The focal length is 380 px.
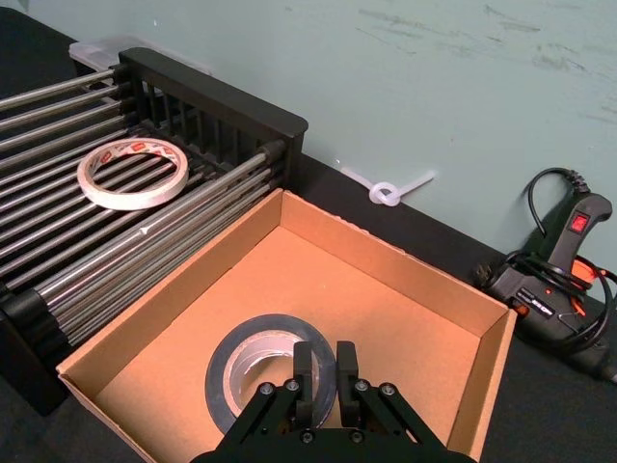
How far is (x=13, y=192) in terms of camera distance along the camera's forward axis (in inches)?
12.72

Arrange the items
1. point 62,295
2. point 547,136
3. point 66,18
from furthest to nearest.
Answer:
point 66,18 → point 547,136 → point 62,295

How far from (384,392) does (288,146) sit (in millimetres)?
202

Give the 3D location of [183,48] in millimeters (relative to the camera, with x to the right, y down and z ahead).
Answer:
(-158, -235, 469)

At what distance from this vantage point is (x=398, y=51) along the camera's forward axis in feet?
1.02

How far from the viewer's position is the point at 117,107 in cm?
38.1

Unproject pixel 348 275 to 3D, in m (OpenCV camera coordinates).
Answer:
(0.031, 0.031, 0.311)

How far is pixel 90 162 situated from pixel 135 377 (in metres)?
0.21

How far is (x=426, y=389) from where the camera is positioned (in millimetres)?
249

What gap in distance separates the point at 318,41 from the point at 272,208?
167mm

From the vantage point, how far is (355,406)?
0.15 meters

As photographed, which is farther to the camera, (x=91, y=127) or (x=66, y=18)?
(x=66, y=18)

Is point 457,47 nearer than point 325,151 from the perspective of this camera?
Yes

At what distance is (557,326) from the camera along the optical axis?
0.26 m

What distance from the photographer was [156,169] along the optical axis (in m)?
0.36

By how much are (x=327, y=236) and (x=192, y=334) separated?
130 millimetres

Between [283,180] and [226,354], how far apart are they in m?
0.18

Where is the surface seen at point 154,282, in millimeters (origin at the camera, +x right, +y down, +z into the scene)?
(-101, 29, 245)

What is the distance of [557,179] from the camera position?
0.29 m

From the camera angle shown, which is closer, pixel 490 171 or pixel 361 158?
pixel 490 171

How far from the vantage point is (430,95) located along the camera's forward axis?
1.028 feet

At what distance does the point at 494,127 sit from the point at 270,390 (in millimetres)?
260

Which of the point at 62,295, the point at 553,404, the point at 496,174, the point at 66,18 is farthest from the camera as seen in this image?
the point at 66,18
